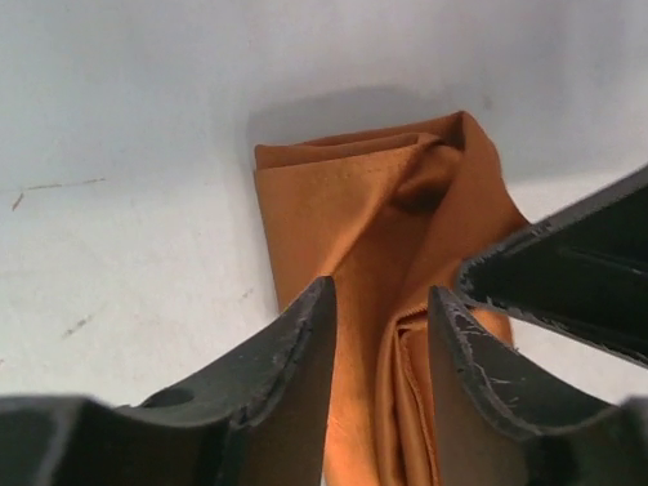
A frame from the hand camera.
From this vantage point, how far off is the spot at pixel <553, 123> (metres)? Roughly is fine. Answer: 0.23
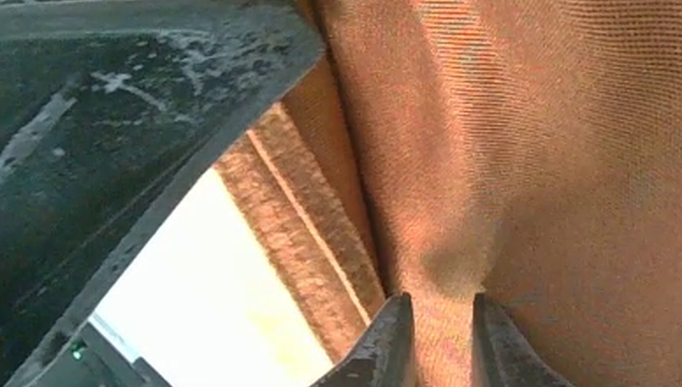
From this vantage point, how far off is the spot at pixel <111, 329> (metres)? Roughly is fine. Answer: 0.50
